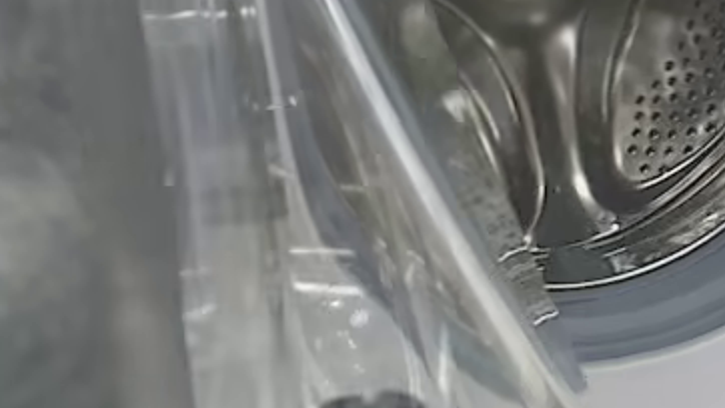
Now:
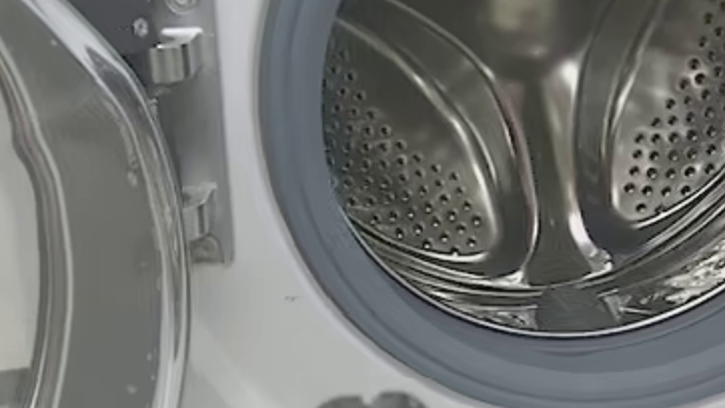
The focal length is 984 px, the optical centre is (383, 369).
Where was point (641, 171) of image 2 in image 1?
[643, 132]
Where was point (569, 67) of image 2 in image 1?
[568, 32]
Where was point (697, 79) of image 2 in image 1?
[695, 39]
